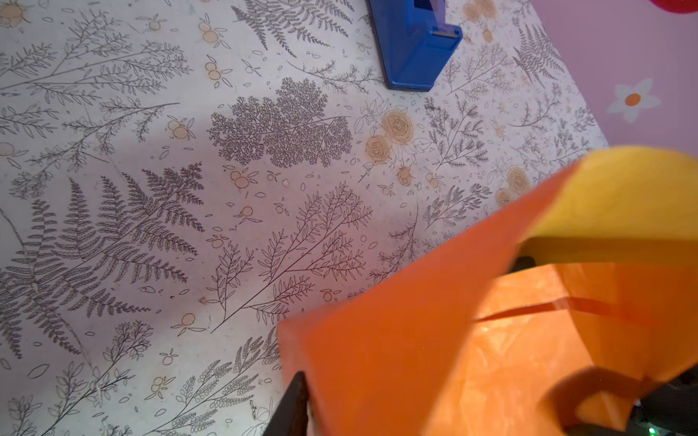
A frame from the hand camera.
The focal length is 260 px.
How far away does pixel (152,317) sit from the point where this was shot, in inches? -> 7.0 inches
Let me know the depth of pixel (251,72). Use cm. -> 25.5 centimeters
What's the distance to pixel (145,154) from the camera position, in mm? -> 204 millimeters
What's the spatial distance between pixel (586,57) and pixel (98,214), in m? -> 0.716 meters
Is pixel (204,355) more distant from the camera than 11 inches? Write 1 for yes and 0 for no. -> 0
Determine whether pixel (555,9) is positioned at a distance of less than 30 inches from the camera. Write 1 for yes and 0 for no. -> 1
